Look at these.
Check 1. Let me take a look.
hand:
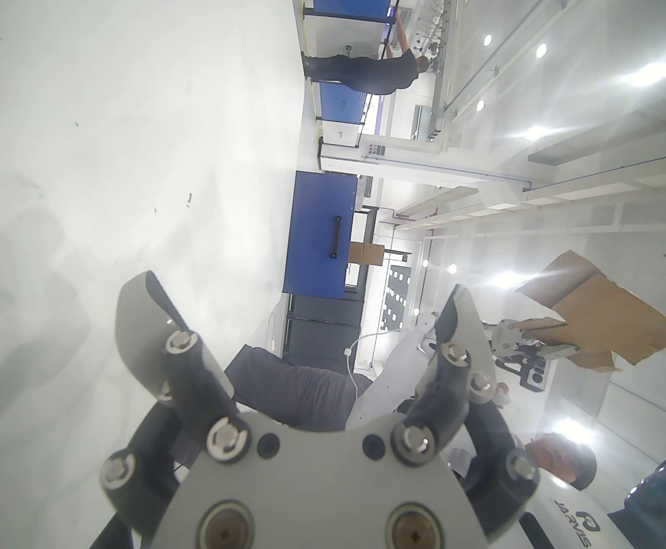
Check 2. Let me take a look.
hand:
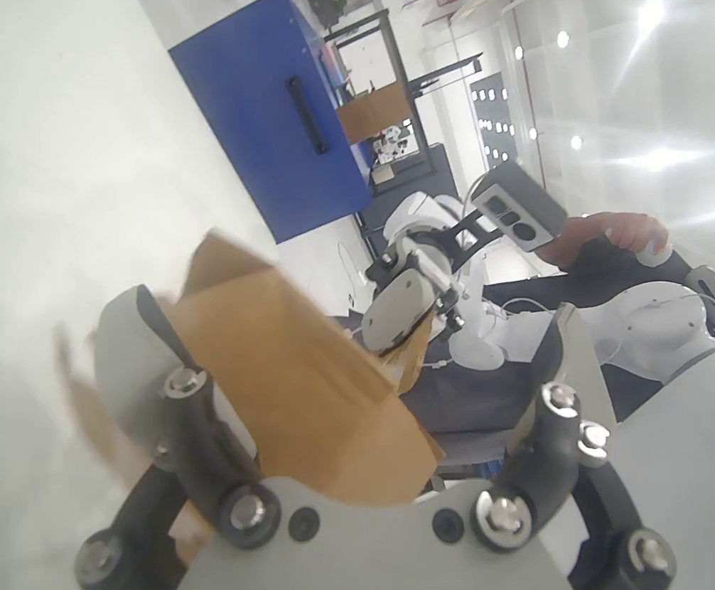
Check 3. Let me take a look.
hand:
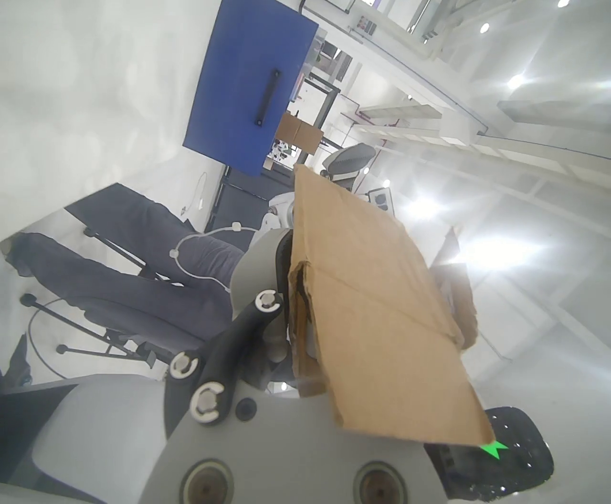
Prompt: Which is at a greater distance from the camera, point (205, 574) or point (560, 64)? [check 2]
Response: Point (560, 64), I'd say.

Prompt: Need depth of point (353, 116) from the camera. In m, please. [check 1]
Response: 5.07 metres, roughly.

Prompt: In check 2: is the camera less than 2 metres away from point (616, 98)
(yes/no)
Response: No

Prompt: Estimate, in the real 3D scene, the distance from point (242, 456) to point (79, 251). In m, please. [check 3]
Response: It comes to 1.77 metres.

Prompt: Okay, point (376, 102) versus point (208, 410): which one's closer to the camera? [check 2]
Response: Point (208, 410) is nearer the lens.

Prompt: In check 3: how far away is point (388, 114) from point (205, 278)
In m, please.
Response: About 7.77 metres.

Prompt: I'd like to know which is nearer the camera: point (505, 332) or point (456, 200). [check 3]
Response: Point (505, 332), by the look of it.

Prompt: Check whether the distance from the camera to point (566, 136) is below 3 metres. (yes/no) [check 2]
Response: No

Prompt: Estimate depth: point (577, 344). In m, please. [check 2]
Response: The camera is 0.10 metres from point (577, 344).

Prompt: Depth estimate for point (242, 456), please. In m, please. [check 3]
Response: Maybe 0.06 metres.

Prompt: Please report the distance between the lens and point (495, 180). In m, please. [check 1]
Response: Somewhere near 5.87 metres.

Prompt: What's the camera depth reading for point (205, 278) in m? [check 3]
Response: It's 0.83 metres away.

